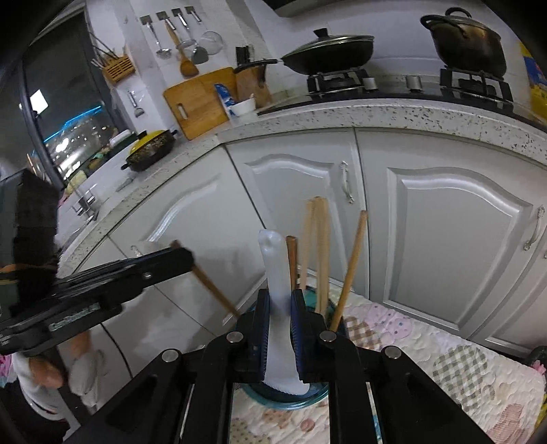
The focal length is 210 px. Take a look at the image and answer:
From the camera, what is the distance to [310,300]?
0.205 meters

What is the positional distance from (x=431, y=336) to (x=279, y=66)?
1.212 metres

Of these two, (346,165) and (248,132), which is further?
(248,132)

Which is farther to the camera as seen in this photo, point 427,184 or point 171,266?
point 427,184

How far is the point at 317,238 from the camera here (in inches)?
6.67

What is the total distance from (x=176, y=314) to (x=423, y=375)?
0.781 m

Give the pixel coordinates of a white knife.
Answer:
[274,266]

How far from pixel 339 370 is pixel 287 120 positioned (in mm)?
453

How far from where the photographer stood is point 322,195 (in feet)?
1.748

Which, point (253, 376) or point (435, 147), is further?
point (435, 147)

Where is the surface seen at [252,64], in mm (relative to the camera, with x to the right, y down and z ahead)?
(-84, -654, 562)

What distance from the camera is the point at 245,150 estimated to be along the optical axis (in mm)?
592

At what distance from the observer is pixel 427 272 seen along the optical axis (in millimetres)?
446

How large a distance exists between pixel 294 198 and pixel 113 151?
969 millimetres

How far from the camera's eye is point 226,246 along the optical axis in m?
0.772

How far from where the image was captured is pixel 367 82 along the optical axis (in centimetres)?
32.0

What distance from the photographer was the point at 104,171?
2.460 ft

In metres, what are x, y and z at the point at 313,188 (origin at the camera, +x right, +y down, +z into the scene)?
(0.099, -0.142, 0.538)
